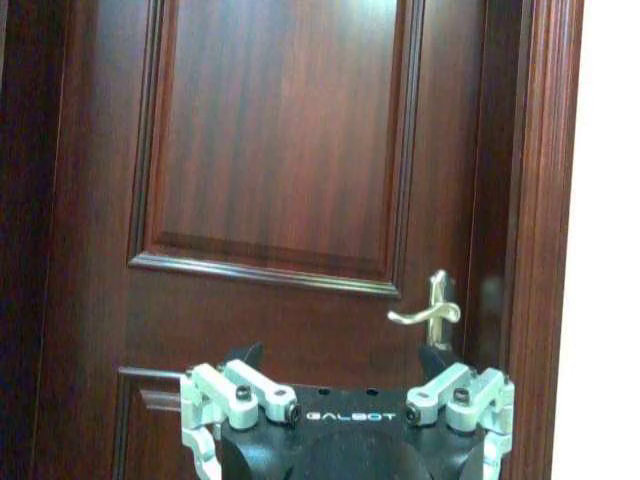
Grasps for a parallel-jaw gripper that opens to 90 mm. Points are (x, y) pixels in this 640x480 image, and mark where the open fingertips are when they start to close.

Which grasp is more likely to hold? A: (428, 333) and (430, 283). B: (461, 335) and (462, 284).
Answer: A

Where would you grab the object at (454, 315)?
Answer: [[417, 298], [417, 325]]

